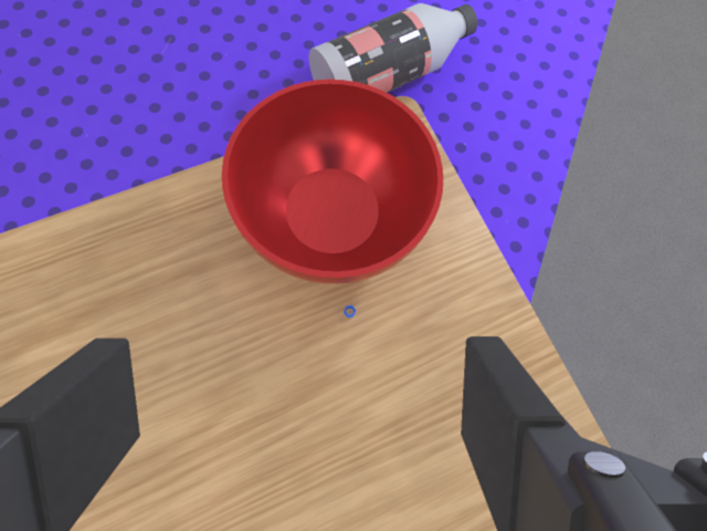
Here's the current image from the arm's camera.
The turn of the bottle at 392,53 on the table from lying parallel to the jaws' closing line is 30 degrees.
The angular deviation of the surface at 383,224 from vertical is 54 degrees.
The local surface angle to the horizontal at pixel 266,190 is 44 degrees.
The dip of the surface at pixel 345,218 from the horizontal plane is 0 degrees.
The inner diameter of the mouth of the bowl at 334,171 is 167 millimetres.
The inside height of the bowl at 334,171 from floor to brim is 72 millimetres.
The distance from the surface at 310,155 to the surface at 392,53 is 121 millimetres.
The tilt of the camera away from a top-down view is 18 degrees.
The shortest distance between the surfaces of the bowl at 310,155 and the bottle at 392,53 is 13 millimetres.
